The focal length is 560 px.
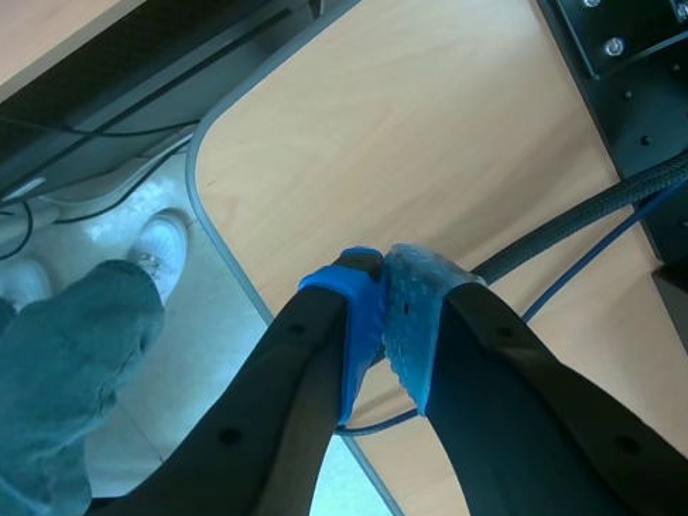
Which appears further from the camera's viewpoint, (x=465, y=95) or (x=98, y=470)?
(x=98, y=470)

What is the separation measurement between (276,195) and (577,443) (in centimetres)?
30.1

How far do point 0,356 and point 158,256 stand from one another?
383 millimetres

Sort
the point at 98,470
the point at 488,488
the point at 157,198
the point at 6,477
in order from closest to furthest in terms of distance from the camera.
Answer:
the point at 488,488, the point at 6,477, the point at 157,198, the point at 98,470

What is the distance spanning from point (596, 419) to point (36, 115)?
54.7cm

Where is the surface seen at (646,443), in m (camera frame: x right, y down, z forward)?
(0.037, 0.022, 0.068)

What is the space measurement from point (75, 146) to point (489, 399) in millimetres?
624

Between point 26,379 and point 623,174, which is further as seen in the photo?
point 26,379

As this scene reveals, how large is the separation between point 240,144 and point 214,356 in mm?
914

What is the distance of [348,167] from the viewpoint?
0.35 meters

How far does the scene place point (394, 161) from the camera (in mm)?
348

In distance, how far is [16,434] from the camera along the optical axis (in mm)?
687

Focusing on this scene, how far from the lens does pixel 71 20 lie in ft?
1.11

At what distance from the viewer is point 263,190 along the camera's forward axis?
0.35 m

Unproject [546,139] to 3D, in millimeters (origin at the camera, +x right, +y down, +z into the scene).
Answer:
(126, -74, 346)

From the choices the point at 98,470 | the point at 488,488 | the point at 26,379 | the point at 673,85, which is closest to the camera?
the point at 488,488

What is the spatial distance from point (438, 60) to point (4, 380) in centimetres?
68.0

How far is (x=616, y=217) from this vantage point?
1.189 feet

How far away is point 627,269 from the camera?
14.72 inches

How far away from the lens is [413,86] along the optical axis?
0.34 m

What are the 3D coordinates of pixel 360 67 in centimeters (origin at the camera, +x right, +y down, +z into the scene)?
(1.0, -11.5, 33.3)

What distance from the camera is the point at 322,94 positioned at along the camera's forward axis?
0.34 metres
